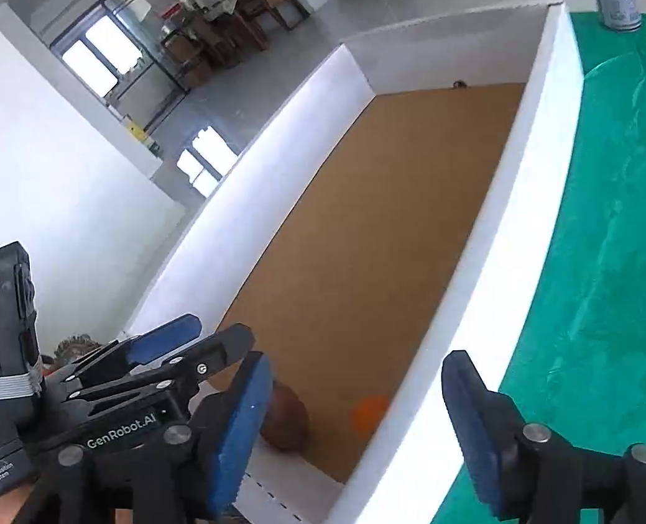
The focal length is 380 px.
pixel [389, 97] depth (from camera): 46.8 centimetres.
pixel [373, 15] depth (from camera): 245.7 centimetres.
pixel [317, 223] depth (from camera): 39.0 centimetres.
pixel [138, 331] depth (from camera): 33.6 centimetres.
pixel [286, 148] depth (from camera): 42.5 centimetres.
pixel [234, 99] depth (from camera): 304.2 centimetres.
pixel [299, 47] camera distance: 292.6 centimetres.
